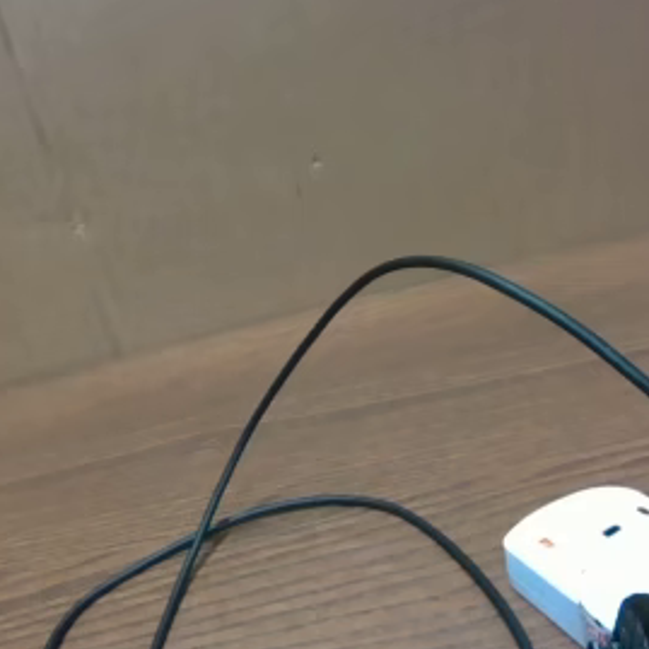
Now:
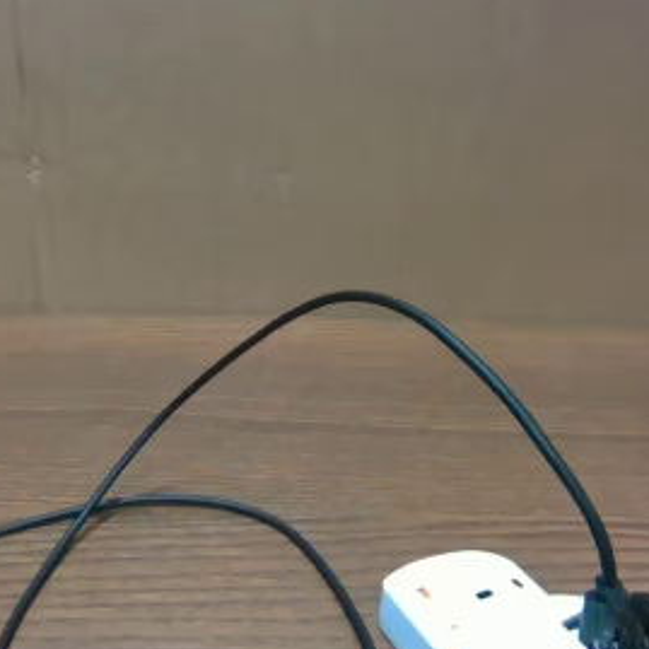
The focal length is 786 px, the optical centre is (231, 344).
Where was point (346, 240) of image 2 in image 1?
[394, 208]
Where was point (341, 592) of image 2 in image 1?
[465, 561]
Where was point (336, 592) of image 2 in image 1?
[461, 562]
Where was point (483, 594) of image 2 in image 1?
[610, 531]
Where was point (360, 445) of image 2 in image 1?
[456, 408]
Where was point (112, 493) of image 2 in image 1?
[220, 514]
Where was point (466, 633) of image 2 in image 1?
[597, 574]
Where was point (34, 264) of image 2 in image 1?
[102, 313]
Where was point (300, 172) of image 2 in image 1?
[330, 155]
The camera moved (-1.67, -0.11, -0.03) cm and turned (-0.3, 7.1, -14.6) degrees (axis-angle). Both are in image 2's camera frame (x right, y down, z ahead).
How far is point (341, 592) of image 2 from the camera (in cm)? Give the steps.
Match in image 1: (465, 561)
Lens distortion: small
Corrected for the turn = (465, 561) rotated by (0.3, -7.1, 14.6) degrees = (304, 590)
Disparity in x = 304 - 341 = -37 px
Pixels from centre = 304 - 231 = 73 px
Depth = (focal length * move right - pixels from centre * move ahead) / disparity = (786 * (-1.67) - 73 * (-0.03)) / (-37) = (-1312.62 - (-2.19)) / (-37) = -1310.43 / (-37) = 35.4 cm
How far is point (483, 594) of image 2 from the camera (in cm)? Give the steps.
Match in image 1: (610, 531)
Lens distortion: small
Corrected for the turn = (610, 531) rotated by (0.3, -7.1, 14.6) degrees = (442, 592)
Disparity in x = 442 - 483 = -41 px
Pixels from centre = 442 - 231 = 211 px
Depth = (focal length * move right - pixels from centre * move ahead) / disparity = (786 * (-1.67) - 211 * (-0.03)) / (-41) = (-1312.62 - (-6.33)) / (-41) = -1306.29 / (-41) = 31.9 cm
